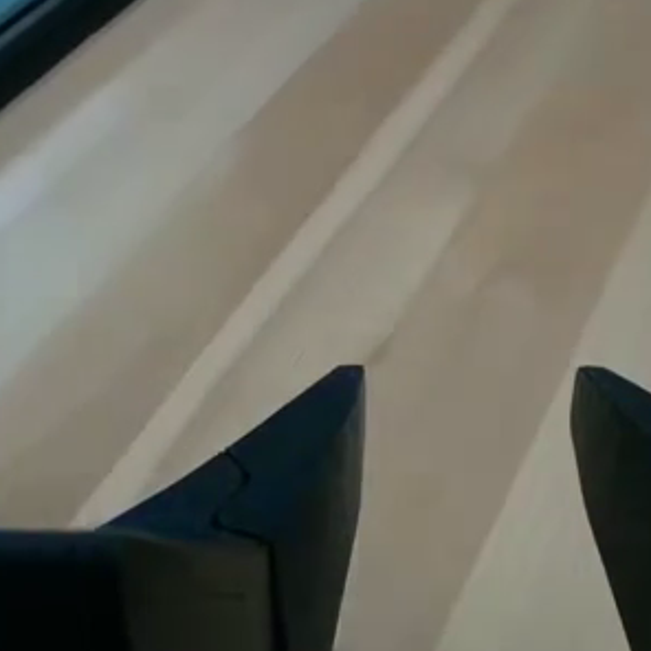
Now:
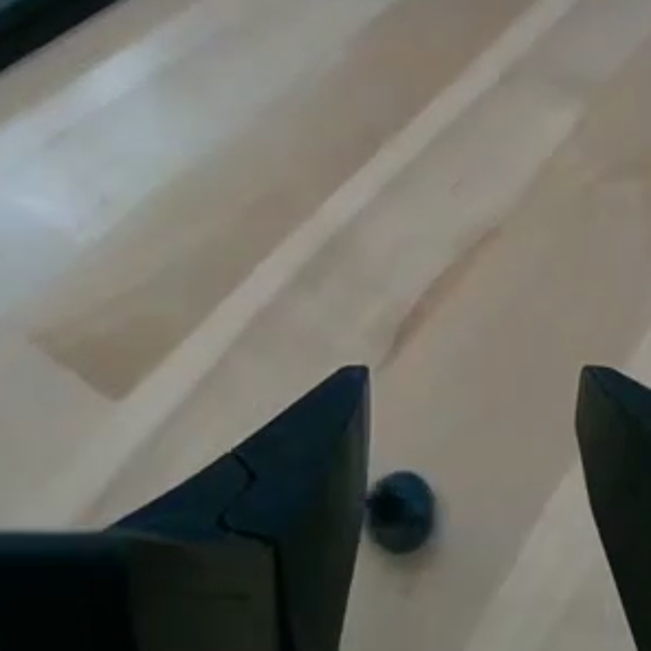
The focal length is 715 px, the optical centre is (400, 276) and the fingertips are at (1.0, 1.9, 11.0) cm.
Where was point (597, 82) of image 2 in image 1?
[481, 172]
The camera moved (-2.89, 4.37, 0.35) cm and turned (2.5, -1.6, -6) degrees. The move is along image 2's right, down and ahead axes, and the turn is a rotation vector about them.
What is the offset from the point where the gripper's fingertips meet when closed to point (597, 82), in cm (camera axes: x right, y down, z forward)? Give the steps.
In image 1: (481, 172)
Lens distortion: small
Without the rotation = (481, 172) rotated by (-2.5, 1.6, 6) degrees = (510, 213)
Parallax in y = 213 - 82 = 131 px
Pixels from centre = 213 - 276 = -63 px
Depth = (focal length * move down - pixels from centre * move ahead) / parallax = (715 * 4.37 - (-63) * 0.35) / 131 = (3124.55 - (-22.05)) / 131 = 3146.6 / 131 = 24.0 cm
Right of the camera = (x - centre x) * depth / focal length = (597 - 400) * 24.0 / 715 = 6.6 cm
Down from the camera = (y - centre y) * depth / focal length = (82 - 276) * 24.0 / 715 = -6.5 cm
Offset = (right, down, depth) - fingertips = (6.6, -6.5, 24.0) - (1.0, 1.9, 11.0) = (5.6, -8.4, 13.0) cm
Between the fingers? no
